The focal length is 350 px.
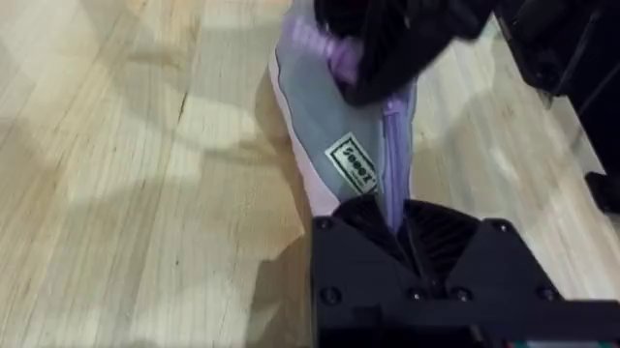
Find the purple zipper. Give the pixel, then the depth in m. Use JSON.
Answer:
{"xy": [396, 145], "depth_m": 0.179}

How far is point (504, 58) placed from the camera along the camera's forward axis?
0.436 m

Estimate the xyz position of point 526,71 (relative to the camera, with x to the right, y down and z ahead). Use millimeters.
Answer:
(269, -131, 433)

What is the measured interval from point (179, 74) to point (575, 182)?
1.296 feet

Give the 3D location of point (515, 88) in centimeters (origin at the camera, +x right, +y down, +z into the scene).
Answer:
(24.4, -10.4, 41.2)

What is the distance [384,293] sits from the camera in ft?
0.413

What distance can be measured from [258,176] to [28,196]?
0.442ft

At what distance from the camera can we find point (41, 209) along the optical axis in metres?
0.200

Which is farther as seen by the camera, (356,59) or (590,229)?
(590,229)

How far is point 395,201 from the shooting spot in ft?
0.583

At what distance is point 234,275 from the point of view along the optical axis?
21.5 cm

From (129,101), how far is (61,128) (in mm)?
45

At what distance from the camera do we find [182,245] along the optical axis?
0.214 metres

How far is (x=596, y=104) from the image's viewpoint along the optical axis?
44.0cm

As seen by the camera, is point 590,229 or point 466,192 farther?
point 590,229

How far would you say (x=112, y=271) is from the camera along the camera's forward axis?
0.197 metres

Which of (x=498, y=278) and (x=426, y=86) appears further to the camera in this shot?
(x=426, y=86)

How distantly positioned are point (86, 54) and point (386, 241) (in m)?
0.250
